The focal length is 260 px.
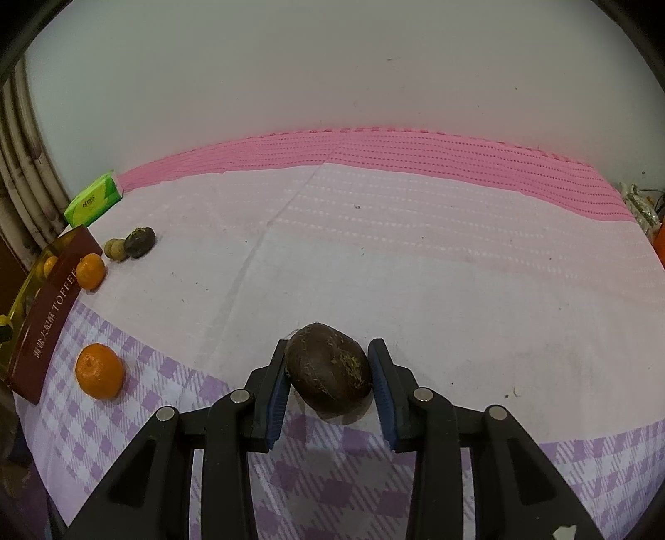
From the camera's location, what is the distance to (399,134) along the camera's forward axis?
32.1 centimetres

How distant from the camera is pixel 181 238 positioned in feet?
0.723

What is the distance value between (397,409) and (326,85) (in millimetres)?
428

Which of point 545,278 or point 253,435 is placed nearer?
point 253,435

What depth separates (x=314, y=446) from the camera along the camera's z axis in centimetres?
10.0

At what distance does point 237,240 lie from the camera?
20.3 cm

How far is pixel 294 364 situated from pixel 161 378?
0.101 meters

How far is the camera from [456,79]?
251 mm

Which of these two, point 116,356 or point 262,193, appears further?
point 262,193

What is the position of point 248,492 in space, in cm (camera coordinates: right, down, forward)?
(-2.0, 5.0, 4.4)

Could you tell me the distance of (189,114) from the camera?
38.7cm

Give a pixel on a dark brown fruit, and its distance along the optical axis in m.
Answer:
(329,367), 0.092 m

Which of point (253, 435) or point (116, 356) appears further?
point (116, 356)

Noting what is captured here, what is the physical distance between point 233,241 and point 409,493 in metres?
0.212

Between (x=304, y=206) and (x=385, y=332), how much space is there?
5.51 inches

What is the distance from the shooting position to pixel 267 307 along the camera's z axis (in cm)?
15.5

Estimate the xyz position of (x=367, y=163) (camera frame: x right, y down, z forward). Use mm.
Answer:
(41, -136, 269)

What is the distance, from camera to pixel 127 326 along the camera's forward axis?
15.6 centimetres
